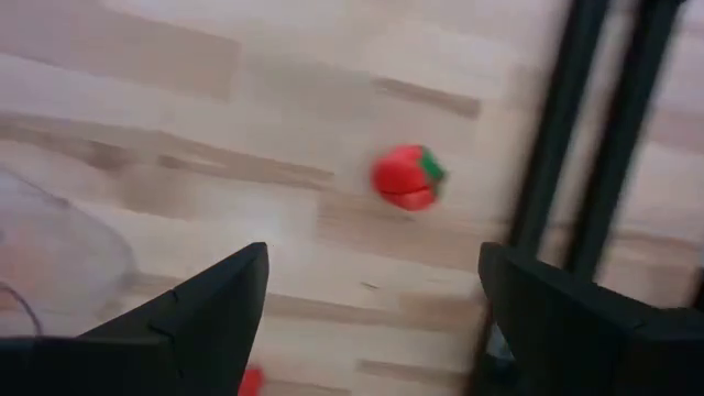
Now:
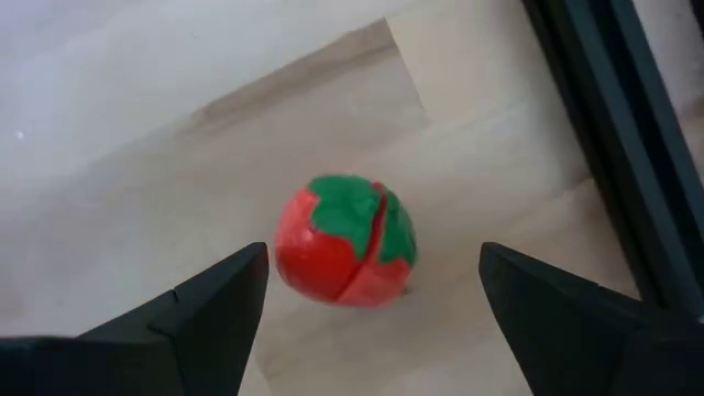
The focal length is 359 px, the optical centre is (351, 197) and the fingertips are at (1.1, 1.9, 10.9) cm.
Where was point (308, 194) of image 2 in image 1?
[419, 149]
